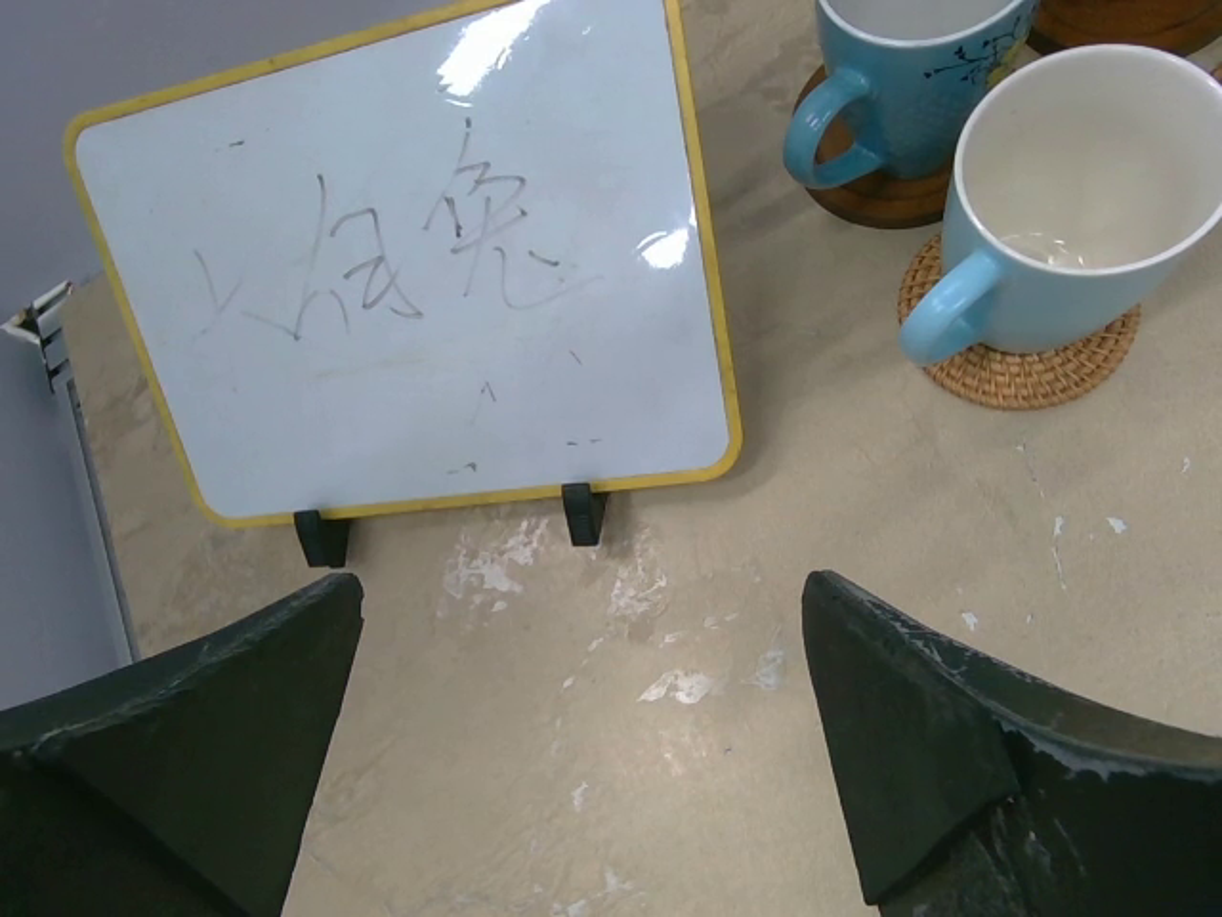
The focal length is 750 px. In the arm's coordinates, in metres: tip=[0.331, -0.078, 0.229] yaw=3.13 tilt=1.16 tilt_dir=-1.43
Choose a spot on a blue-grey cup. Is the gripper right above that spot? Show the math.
Blue-grey cup: pixel (913, 65)
Spot straight below the gripper: (742, 649)
Error right in the picture ≈ 0.091 m
Error up in the picture ≈ 0.204 m
Picture right, in the arm's axes = (cos(yaw), sin(yaw)) = (cos(3.13), sin(3.13)) = (-1.000, 0.012)
Picture up, in the arm's axes = (-sin(yaw), cos(yaw)) = (-0.012, -1.000)
Move = error right × picture right + error up × picture up = 0.091 × (-1.000, 0.012) + 0.204 × (-0.012, -1.000) = (-0.093, -0.203) m
Goal = tip + move = (0.331, -0.078) + (-0.093, -0.203) = (0.238, -0.281) m
Length of the move = √((-0.093)² + (-0.203)²) = 0.223 m
Lined up (within 0.02 m)? 0.223 ≥ 0.02, so no
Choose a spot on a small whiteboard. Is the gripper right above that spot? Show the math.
Small whiteboard: pixel (409, 256)
Spot straight below the gripper: (742, 649)
Error right in the picture ≈ -0.126 m
Error up in the picture ≈ 0.168 m
Picture right, in the arm's axes = (cos(yaw), sin(yaw)) = (cos(3.13), sin(3.13)) = (-1.000, 0.012)
Picture up, in the arm's axes = (-sin(yaw), cos(yaw)) = (-0.012, -1.000)
Move = error right × picture right + error up × picture up = -0.126 × (-1.000, 0.012) + 0.168 × (-0.012, -1.000) = (0.124, -0.170) m
Goal = tip + move = (0.331, -0.078) + (0.124, -0.170) = (0.455, -0.248) m
Length of the move = √(0.124² + (-0.170)²) = 0.210 m
Lined up (within 0.02 m)? 0.210 ≥ 0.02, so no
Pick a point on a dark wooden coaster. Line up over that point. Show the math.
Dark wooden coaster: pixel (881, 201)
Spot straight below the gripper: (742, 649)
Error right in the picture ≈ 0.081 m
Error up in the picture ≈ 0.209 m
Picture right, in the arm's axes = (cos(yaw), sin(yaw)) = (cos(3.13), sin(3.13)) = (-1.000, 0.012)
Picture up, in the arm's axes = (-sin(yaw), cos(yaw)) = (-0.012, -1.000)
Move = error right × picture right + error up × picture up = 0.081 × (-1.000, 0.012) + 0.209 × (-0.012, -1.000) = (-0.084, -0.208) m
Goal = tip + move = (0.331, -0.078) + (-0.084, -0.208) = (0.247, -0.286) m
Length of the move = √((-0.084)² + (-0.208)²) = 0.224 m
Lined up before moving (within 0.02 m)? 0.224 ≥ 0.02, so no
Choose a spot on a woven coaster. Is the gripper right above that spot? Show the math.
Woven coaster: pixel (990, 377)
Spot straight below the gripper: (742, 649)
Error right in the picture ≈ 0.119 m
Error up in the picture ≈ 0.116 m
Picture right, in the arm's axes = (cos(yaw), sin(yaw)) = (cos(3.13), sin(3.13)) = (-1.000, 0.012)
Picture up, in the arm's axes = (-sin(yaw), cos(yaw)) = (-0.012, -1.000)
Move = error right × picture right + error up × picture up = 0.119 × (-1.000, 0.012) + 0.116 × (-0.012, -1.000) = (-0.120, -0.115) m
Goal = tip + move = (0.331, -0.078) + (-0.120, -0.115) = (0.211, -0.193) m
Length of the move = √((-0.120)² + (-0.115)²) = 0.166 m
Lined up (within 0.02 m)? 0.166 ≥ 0.02, so no
